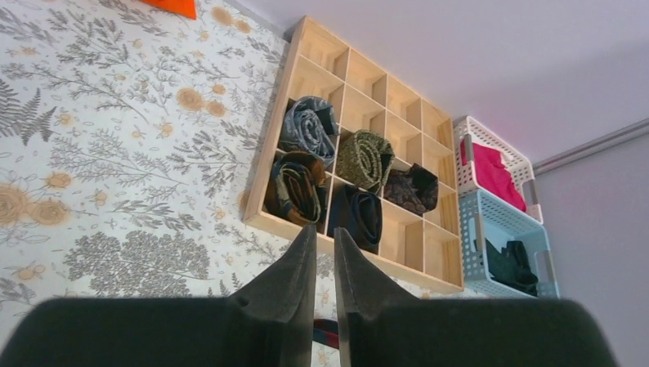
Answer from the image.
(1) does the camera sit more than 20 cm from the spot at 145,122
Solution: Yes
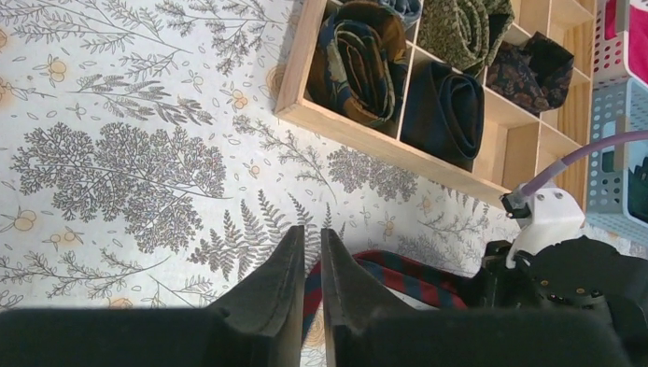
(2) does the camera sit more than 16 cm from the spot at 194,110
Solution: Yes
